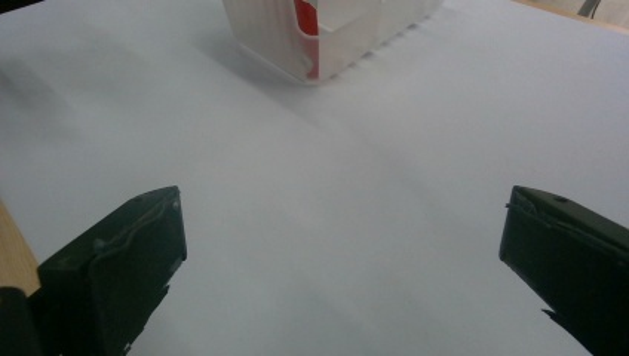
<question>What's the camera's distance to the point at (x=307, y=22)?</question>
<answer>Looking through the camera, the point at (x=307, y=22) is about 23.9 centimetres away.</answer>
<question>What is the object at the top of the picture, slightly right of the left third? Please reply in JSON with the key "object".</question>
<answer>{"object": "translucent white plastic container"}</answer>
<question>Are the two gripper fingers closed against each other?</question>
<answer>No, the two gripper fingers are apart, with a wide gap between them.</answer>
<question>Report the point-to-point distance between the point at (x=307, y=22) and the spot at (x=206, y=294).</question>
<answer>The actual distance between the point at (x=307, y=22) and the spot at (x=206, y=294) is close to 19.8 centimetres.</answer>
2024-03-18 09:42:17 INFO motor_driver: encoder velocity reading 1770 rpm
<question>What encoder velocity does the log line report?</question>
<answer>1770 rpm</answer>
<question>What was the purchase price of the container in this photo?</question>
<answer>The price of the container cannot be determined from the photo.</answer>
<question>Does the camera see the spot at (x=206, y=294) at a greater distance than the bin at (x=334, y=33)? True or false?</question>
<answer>false</answer>
